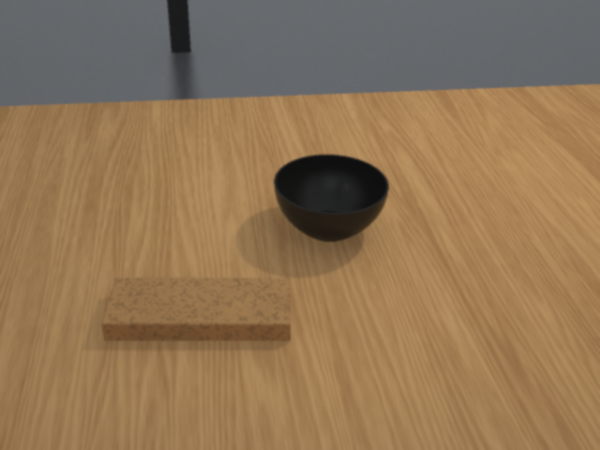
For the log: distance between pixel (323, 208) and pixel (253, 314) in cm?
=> 16.5 cm.
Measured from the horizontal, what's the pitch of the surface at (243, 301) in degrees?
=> 0 degrees.
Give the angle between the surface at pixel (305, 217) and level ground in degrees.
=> 81 degrees.
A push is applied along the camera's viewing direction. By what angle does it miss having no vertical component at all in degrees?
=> 35 degrees.
